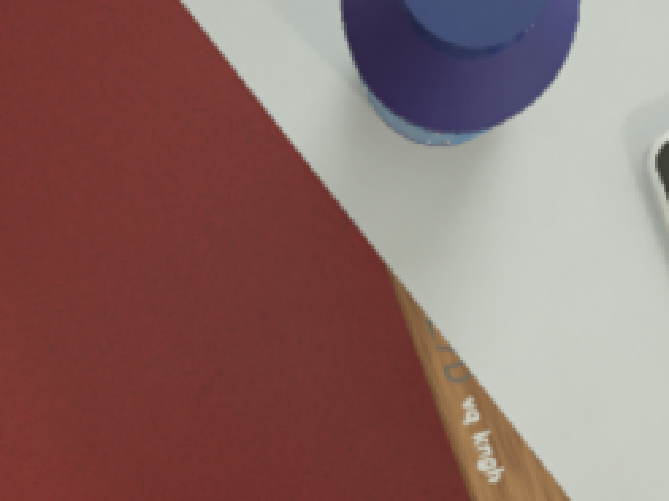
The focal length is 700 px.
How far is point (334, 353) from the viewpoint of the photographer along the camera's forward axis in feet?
2.96

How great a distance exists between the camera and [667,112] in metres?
0.24

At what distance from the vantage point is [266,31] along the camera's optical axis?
0.836 feet

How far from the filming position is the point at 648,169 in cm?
24.0

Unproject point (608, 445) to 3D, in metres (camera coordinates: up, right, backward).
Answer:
(-0.076, 0.108, -0.257)

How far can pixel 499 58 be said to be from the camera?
0.490ft

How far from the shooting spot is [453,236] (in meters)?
0.26

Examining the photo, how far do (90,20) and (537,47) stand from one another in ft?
2.72

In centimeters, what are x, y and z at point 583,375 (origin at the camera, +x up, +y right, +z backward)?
(-4.7, 9.6, -25.5)

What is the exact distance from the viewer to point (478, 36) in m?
0.13

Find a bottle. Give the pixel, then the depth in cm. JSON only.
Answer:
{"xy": [461, 1], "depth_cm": 13.2}

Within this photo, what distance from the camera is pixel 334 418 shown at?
91.2 cm
